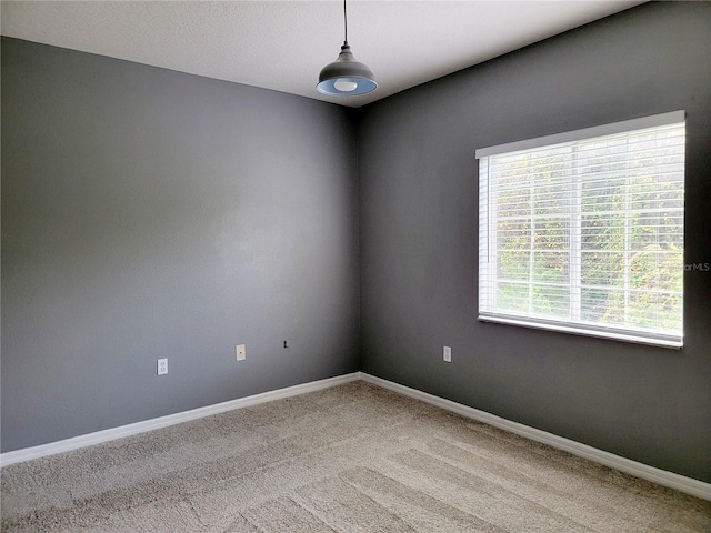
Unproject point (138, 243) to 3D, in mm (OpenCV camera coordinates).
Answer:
(-1527, -160, 3477)

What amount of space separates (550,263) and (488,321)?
0.62 metres

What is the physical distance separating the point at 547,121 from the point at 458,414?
219 cm

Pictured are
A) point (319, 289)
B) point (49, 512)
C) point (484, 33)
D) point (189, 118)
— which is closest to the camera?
point (49, 512)

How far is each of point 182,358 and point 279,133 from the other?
1970 mm

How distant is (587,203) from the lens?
3000 mm

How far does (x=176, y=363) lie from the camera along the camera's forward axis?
3.67 m

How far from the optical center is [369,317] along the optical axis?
4.64m

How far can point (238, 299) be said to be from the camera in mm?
3975

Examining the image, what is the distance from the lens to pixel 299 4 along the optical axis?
2.61 metres

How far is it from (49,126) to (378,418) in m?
2.98

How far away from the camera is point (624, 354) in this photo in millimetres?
2812

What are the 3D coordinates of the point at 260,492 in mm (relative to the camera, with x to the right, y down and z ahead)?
(-507, 1206, 2637)

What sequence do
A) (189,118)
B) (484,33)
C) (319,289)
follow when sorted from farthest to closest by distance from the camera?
(319,289) > (189,118) > (484,33)

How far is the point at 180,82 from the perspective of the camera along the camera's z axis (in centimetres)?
363

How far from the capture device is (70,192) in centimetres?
320

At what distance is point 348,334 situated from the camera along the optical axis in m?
4.66

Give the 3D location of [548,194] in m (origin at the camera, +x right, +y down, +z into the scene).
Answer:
(1.25, -0.46, 3.21)

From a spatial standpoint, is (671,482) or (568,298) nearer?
(671,482)

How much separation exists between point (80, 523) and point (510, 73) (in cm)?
360

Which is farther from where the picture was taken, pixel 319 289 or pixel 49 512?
pixel 319 289

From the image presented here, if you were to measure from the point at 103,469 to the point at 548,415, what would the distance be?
9.07 ft

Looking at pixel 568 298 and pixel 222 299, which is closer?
pixel 568 298
